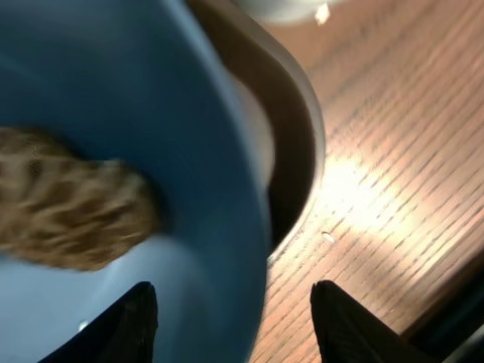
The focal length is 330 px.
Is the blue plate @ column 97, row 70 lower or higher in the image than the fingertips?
The blue plate @ column 97, row 70 is higher in the image.
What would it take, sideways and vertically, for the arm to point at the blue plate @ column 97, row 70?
Translate 3.9 cm left and 6.0 cm up.
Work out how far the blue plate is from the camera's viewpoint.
Its depth is about 9.4 cm.
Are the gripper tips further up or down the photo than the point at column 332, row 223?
In the photo, the gripper tips appear further down.
